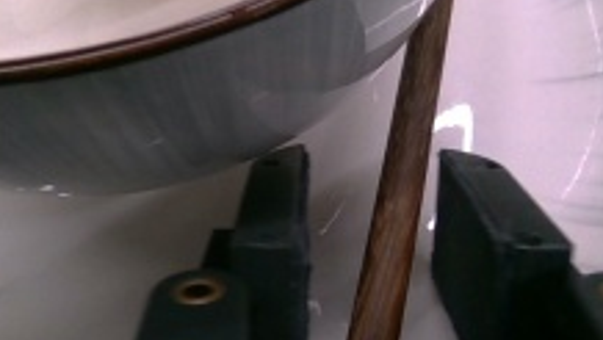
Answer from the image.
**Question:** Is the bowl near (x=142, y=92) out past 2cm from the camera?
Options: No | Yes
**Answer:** Yes

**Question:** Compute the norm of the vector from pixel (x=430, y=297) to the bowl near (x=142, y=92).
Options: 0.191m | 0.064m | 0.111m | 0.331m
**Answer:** 0.064m

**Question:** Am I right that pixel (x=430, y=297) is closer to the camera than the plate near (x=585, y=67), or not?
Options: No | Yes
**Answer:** Yes

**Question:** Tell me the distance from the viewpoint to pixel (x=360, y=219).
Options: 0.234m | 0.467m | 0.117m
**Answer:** 0.117m

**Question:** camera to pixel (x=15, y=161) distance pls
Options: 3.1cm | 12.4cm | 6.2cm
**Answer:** 6.2cm

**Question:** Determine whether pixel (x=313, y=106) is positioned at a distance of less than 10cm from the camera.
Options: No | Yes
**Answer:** Yes

